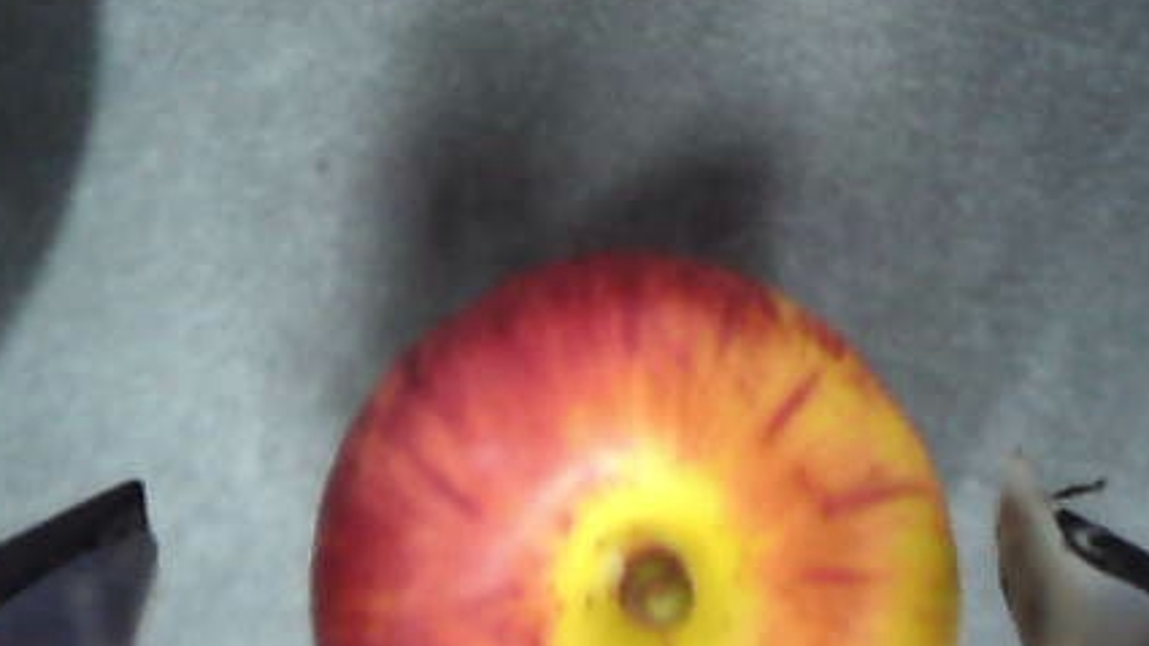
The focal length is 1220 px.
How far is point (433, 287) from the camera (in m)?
0.181
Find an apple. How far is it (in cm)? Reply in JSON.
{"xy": [636, 571], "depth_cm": 12.0}
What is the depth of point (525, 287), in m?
0.131
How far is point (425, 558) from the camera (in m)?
0.118
